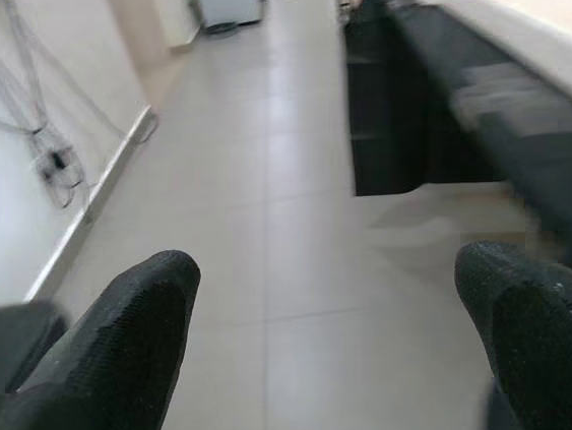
The spot at x=515, y=375 from the spot at x=261, y=428, distance (cm)? Answer in JSON.
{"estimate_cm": 93.4}
How much larger is the depth of the spot at x=261, y=428 than that of the spot at x=487, y=283 (cm)? Answer in JSON.
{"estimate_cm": 81.4}
Let me know the depth of the spot at x=515, y=375. In cm, please. Answer in JSON.
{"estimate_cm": 7.7}
Could you work out the distance between the spot at x=544, y=274 and the spot at x=487, y=283 (cm)? Answer in JSON.
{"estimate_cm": 1.3}
I want to know how far the spot at x=544, y=274 is from the camera. In cm, please. Answer in JSON.
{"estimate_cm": 7.6}
Order the spot at x=166, y=286 and the spot at x=368, y=51 by distance to the camera: which is closest? Answer in JSON.
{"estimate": "spot at x=166, y=286"}
i need the depth for the spot at x=142, y=344
In cm, please. Answer in JSON.
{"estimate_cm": 7.5}
